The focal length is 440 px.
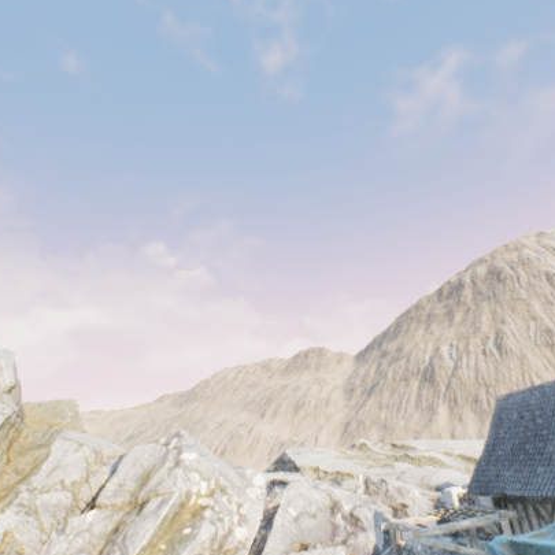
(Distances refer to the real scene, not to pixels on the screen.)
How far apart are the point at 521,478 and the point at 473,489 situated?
2.47 meters

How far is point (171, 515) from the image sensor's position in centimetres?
1860

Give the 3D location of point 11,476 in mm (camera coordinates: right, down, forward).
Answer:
(-10769, 8063, 21002)

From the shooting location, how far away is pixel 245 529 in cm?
1908

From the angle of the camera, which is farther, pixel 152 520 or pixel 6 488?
pixel 6 488

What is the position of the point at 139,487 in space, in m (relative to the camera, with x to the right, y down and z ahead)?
(-5.51, 8.57, 20.40)

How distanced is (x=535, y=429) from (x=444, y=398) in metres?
62.4

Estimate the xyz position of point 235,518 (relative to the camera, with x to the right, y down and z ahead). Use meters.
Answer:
(-1.47, 9.57, 19.34)

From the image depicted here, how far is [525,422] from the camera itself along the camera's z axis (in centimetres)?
1529

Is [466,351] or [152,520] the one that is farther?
[466,351]

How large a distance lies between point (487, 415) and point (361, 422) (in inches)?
966

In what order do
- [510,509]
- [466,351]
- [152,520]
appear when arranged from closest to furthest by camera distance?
[510,509] → [152,520] → [466,351]

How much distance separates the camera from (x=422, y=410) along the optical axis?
73.6 m

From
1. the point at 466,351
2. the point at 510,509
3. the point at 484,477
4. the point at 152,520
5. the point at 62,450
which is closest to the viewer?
the point at 510,509

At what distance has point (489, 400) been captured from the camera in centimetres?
6496

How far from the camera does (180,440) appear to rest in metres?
22.7

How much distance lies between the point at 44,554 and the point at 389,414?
67977 millimetres

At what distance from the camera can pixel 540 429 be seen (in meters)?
14.4

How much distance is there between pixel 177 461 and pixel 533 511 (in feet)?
47.3

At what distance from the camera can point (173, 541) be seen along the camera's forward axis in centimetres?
1791

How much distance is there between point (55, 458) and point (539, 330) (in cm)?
7380

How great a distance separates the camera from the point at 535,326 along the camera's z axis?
73.1m

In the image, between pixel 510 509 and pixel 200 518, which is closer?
pixel 510 509
